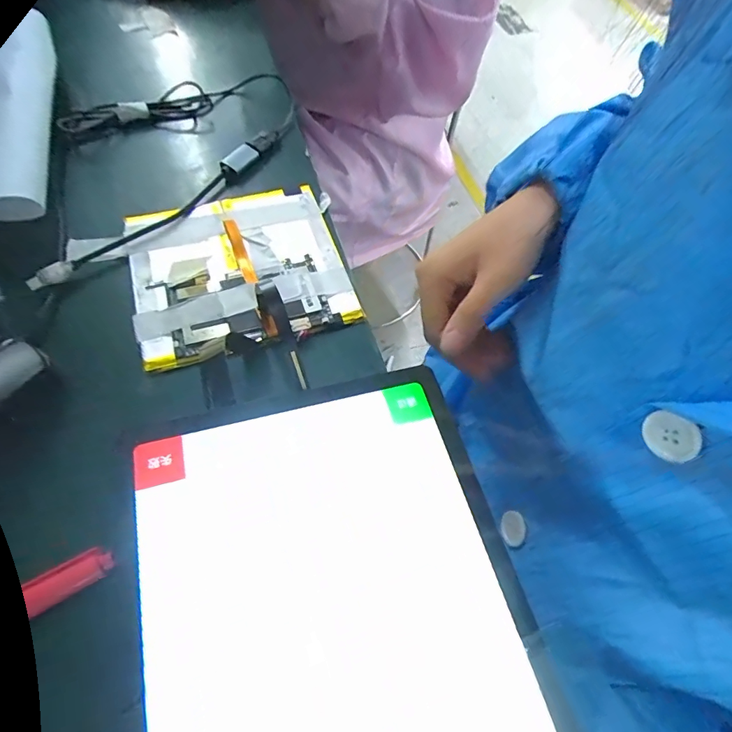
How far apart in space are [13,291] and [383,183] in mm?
556

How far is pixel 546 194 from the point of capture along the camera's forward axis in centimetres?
25.5

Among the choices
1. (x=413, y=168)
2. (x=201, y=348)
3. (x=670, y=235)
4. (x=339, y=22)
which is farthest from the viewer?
(x=413, y=168)

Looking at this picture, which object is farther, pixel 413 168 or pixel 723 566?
pixel 413 168

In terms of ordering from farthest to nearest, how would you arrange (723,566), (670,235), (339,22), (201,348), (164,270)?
(339,22) > (164,270) > (201,348) > (670,235) > (723,566)

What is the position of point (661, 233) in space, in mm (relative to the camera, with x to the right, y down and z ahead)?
(120, -54, 180)

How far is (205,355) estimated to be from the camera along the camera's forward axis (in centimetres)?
25.2

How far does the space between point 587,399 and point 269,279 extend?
19.1cm

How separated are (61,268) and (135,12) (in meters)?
0.34

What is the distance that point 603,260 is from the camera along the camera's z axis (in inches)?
8.01

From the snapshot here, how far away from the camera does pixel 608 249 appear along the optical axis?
0.662 ft

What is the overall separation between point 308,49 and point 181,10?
0.591ft

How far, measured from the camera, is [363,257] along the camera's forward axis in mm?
889

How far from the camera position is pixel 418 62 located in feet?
1.55

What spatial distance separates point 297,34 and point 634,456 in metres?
0.60

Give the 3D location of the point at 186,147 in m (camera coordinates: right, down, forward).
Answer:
(-0.141, -0.171, 0.347)

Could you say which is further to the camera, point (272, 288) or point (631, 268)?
point (272, 288)

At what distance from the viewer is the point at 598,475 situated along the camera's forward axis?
0.20 m

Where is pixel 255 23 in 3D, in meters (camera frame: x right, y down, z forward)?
(-0.117, -0.364, 0.470)

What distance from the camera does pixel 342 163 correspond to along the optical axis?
0.65 meters

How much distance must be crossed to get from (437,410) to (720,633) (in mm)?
132

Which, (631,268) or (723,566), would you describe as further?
(631,268)

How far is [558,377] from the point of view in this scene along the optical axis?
8.58 inches
